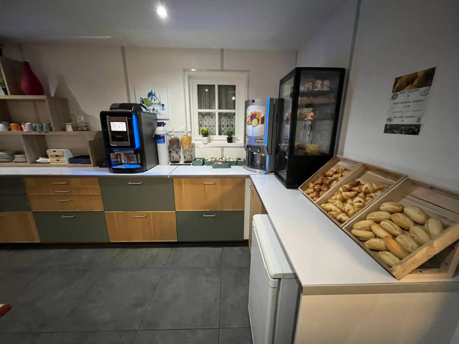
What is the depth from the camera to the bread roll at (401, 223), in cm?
78.9
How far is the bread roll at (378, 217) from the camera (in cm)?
86.3
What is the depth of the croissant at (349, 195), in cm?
109.5
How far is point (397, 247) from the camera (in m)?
0.719
